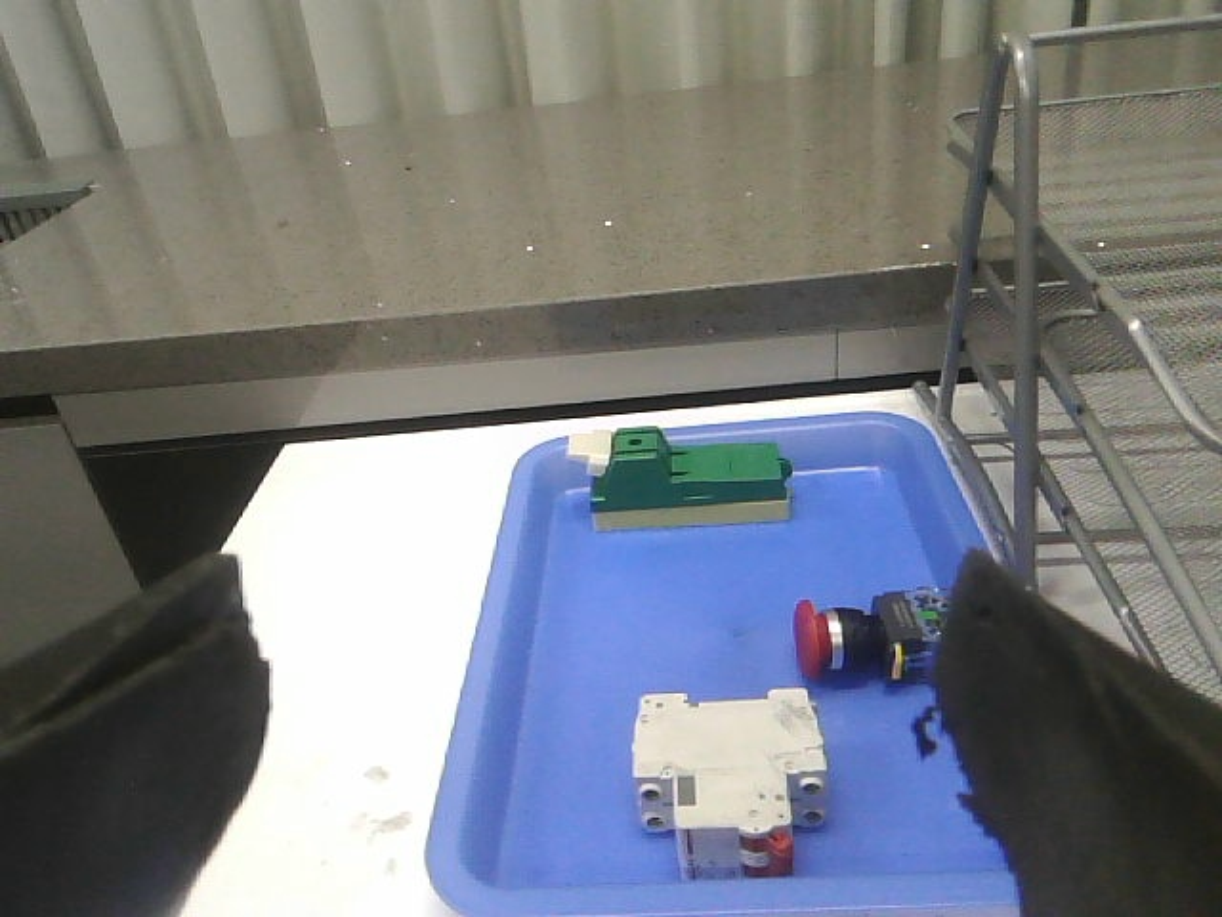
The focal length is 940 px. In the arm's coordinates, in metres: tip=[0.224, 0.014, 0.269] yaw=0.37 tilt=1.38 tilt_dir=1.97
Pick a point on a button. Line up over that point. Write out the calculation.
Button: at (869, 633)
Where the gripper would land: below the picture
Offset right in the picture ≈ 0.093 m
Offset up in the picture ≈ 0.234 m
Picture right, in the arm's axes = (cos(yaw), sin(yaw)) = (cos(0.37), sin(0.37)) = (0.932, 0.362)
Picture up, in the arm's axes = (-sin(yaw), cos(yaw)) = (-0.362, 0.932)
Move = offset right · picture right + offset up · picture up = 0.093 · (0.932, 0.362) + 0.234 · (-0.362, 0.932) = (0.002, 0.252) m
Target = tip + move = (0.224, 0.014) + (0.002, 0.252) = (0.226, 0.266) m
Length of the move = √(0.002² + 0.252²) = 0.252 m
Lined up to begin with (within 0.02 m)? 0.252 ≥ 0.02, so no
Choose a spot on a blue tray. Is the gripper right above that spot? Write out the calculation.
Blue tray: at (575, 633)
Where the gripper would land: below the picture
Offset right in the picture ≈ -0.047 m
Offset up in the picture ≈ 0.280 m
Picture right, in the arm's axes = (cos(yaw), sin(yaw)) = (cos(0.37), sin(0.37)) = (0.932, 0.362)
Picture up, in the arm's axes = (-sin(yaw), cos(yaw)) = (-0.362, 0.932)
Move = offset right · picture right + offset up · picture up = -0.047 · (0.932, 0.362) + 0.280 · (-0.362, 0.932) = (-0.145, 0.244) m
Target = tip + move = (0.224, 0.014) + (-0.145, 0.244) = (0.079, 0.258) m
Length of the move = √((-0.145)² + 0.244²) = 0.284 m
Lined up (within 0.02 m)? 0.284 ≥ 0.02, so no
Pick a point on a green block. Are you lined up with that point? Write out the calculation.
Green block: at (688, 480)
Where the gripper would land: below the picture
Offset right in the picture ≈ 0.020 m
Offset up in the picture ≈ 0.364 m
Picture right, in the arm's axes = (cos(yaw), sin(yaw)) = (cos(0.37), sin(0.37)) = (0.932, 0.362)
Picture up, in the arm's axes = (-sin(yaw), cos(yaw)) = (-0.362, 0.932)
Move = offset right · picture right + offset up · picture up = 0.020 · (0.932, 0.362) + 0.364 · (-0.362, 0.932) = (-0.113, 0.346) m
Target = tip + move = (0.224, 0.014) + (-0.113, 0.346) = (0.111, 0.360) m
Length of the move = √((-0.113)² + 0.346²) = 0.364 m
Lined up (within 0.02 m)? 0.364 ≥ 0.02, so no
